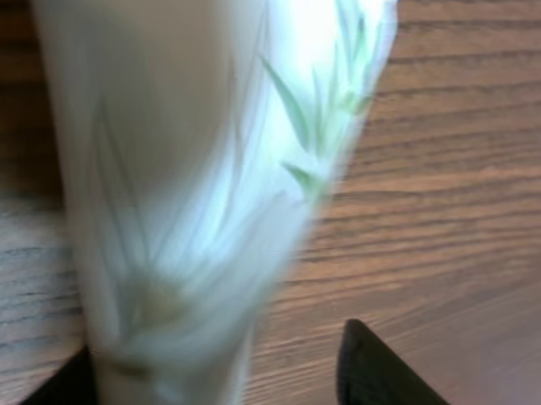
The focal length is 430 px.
Image vertical correction to aim the gripper at the tube seen at (199, 152): up
end effector to the tube seen at (199, 152) axial: 2.3 cm
